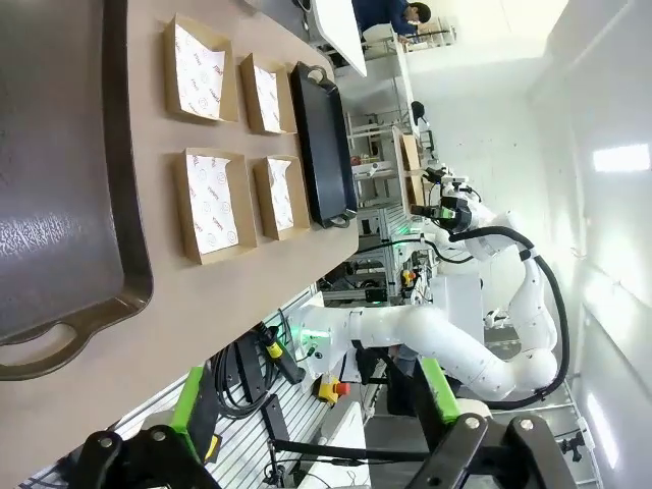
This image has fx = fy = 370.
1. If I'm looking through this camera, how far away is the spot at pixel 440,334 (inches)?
33.3
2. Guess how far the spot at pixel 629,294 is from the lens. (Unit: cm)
207.2
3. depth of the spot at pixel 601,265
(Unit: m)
2.566
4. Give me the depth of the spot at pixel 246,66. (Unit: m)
0.571
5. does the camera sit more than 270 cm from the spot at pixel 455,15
yes
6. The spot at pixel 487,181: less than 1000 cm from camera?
yes
